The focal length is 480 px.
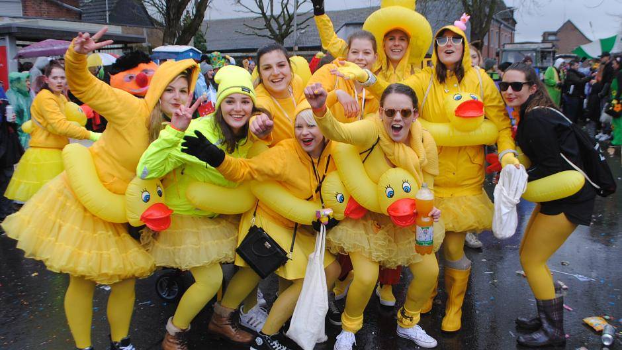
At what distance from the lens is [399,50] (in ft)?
13.8

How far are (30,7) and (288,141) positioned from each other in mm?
26903

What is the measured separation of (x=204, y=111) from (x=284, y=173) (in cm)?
216

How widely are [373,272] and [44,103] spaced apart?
4.53 meters

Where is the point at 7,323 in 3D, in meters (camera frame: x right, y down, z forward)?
(-2.51, 1.23, 3.94)

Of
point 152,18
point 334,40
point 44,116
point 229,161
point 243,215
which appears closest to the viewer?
point 229,161

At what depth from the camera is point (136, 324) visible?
393 cm

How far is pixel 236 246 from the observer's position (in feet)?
11.2

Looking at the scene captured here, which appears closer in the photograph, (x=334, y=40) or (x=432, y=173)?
(x=432, y=173)

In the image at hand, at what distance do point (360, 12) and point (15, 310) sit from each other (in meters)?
46.5

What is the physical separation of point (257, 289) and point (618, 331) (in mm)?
2897

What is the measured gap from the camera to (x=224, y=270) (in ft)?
16.8

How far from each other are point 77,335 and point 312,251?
168cm

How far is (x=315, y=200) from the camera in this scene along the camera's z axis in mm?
3336

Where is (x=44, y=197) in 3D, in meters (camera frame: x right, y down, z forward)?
(-1.71, 0.15, 3.06)

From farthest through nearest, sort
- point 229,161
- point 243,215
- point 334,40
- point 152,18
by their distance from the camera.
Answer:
point 152,18
point 334,40
point 243,215
point 229,161

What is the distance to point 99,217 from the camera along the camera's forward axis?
305 centimetres

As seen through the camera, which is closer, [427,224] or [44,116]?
[427,224]

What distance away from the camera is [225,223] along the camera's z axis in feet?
11.5

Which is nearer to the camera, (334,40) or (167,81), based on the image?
(167,81)

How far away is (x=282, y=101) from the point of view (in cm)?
375

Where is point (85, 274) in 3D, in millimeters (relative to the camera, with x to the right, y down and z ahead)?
(-1391, 615, 2945)

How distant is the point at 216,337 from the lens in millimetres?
3697
